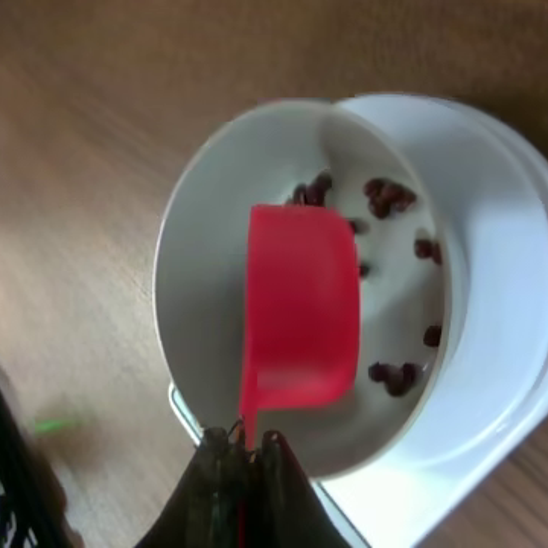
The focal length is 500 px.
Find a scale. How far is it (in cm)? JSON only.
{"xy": [509, 221], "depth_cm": 15.3}
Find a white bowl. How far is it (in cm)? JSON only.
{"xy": [296, 137], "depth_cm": 16.7}
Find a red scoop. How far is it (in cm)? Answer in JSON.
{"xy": [303, 264], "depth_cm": 11.3}
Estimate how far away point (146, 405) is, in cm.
34.9
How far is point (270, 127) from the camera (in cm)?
16.3
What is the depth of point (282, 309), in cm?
10.9
